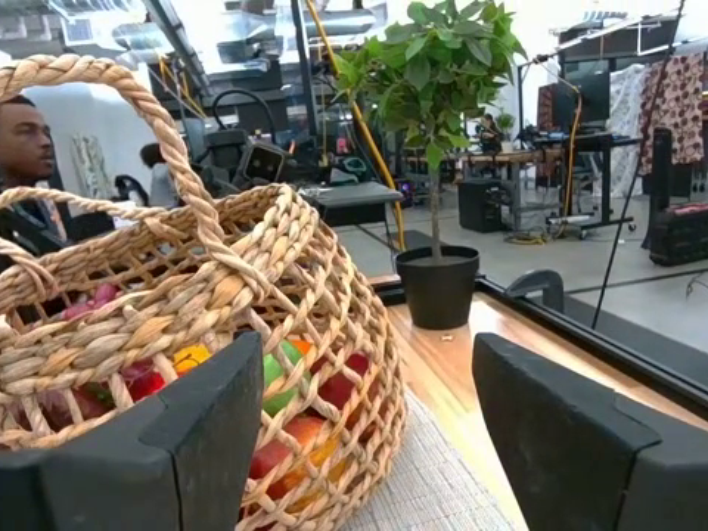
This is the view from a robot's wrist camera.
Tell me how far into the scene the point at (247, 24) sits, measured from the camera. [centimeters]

524.2 cm

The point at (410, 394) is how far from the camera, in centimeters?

50.4 cm

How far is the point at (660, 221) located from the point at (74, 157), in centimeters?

544.2 cm

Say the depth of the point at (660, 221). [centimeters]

344.9 cm

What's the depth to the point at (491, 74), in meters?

0.564 m

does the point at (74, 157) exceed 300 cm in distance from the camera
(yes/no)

Yes

